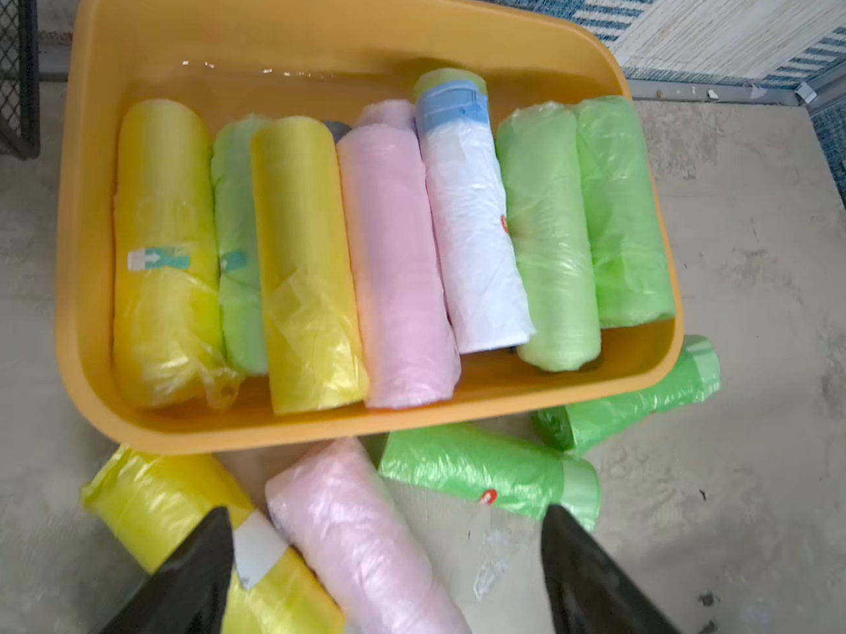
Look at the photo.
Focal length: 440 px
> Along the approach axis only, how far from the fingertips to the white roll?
That'd be 0.158 meters.
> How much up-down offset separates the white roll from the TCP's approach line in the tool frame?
Nudge it 0.007 meters up.
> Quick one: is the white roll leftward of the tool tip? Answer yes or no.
No
